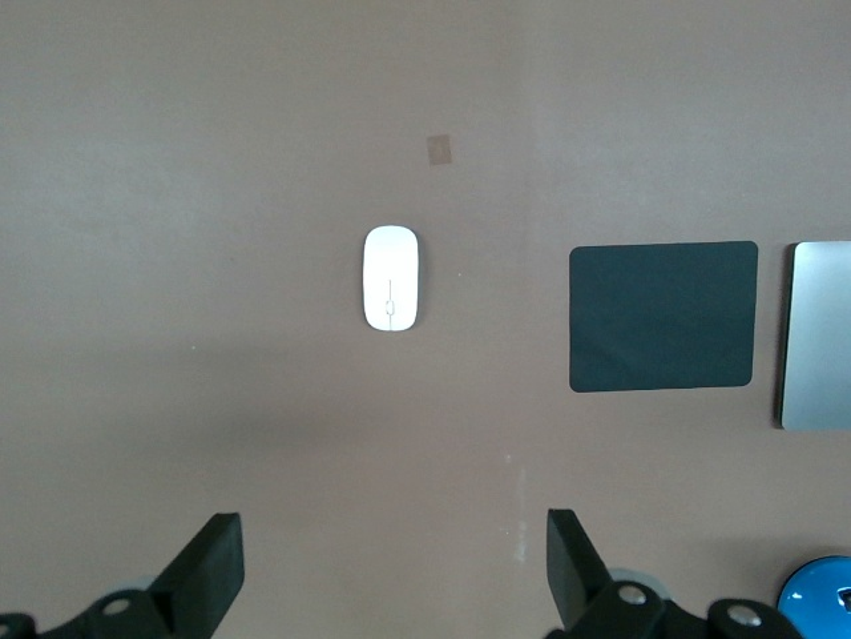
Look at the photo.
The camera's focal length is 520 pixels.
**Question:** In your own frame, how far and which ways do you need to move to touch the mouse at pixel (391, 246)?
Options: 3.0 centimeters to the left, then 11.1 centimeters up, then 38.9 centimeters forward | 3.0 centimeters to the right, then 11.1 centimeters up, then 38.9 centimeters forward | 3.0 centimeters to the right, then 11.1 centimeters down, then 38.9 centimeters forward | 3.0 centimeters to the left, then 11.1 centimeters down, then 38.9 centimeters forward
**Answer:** 3.0 centimeters to the left, then 11.1 centimeters up, then 38.9 centimeters forward

